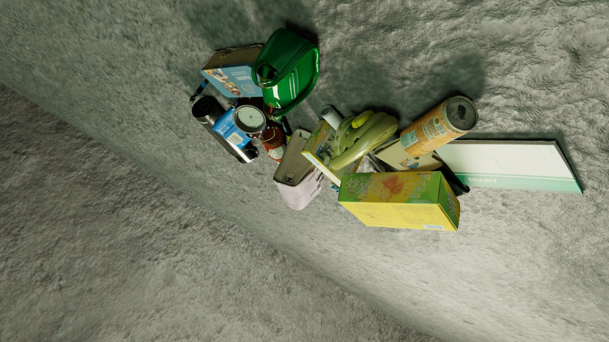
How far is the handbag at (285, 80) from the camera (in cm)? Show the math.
Edges: (311, 42), (267, 116)
Actual size ≈ 14.2 cm
Size in pixels = sqrt((311 - 267)^2 + (116 - 42)^2) = 86 px
Focal length ≈ 440 px
Distance = focal length * actual size / size in pixels = 440 * 14.2 / 86 = 72.7 cm
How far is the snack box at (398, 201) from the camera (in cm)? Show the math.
Edges: (337, 196), (459, 203)
Actual size ≈ 25.3 cm
Size in pixels = sqrt((459 - 337)^2 + (203 - 196)^2) = 122 px
Distance = focal length * actual size / size in pixels = 440 * 25.3 / 122 = 91.2 cm
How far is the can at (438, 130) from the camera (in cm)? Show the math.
Edges: (401, 146), (476, 106)
Actual size ≈ 13.4 cm
Size in pixels = sqrt((476 - 401)^2 + (146 - 106)^2) = 85 px
Distance = focal length * actual size / size in pixels = 440 * 13.4 / 85 = 69.4 cm
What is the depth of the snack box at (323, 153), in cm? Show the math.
Edges: (311, 132), (355, 172)
Actual size ≈ 12.9 cm
Size in pixels = sqrt((355 - 311)^2 + (172 - 132)^2) = 59 px
Distance = focal length * actual size / size in pixels = 440 * 12.9 / 59 = 96.2 cm
